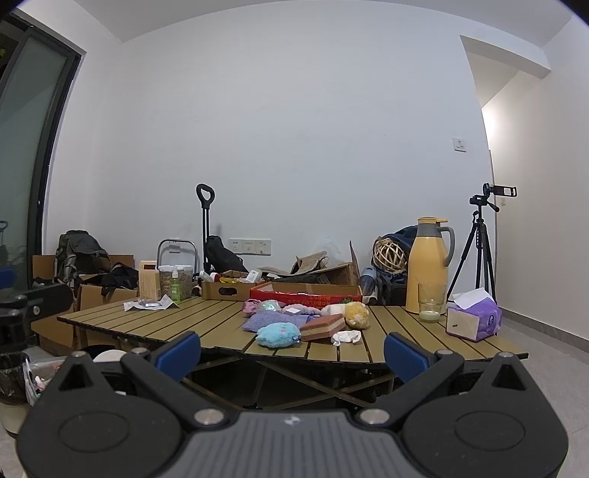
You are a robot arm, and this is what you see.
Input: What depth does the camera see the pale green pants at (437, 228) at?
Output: no pale green pants visible
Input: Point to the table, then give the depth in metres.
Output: (171, 320), 0.7 m
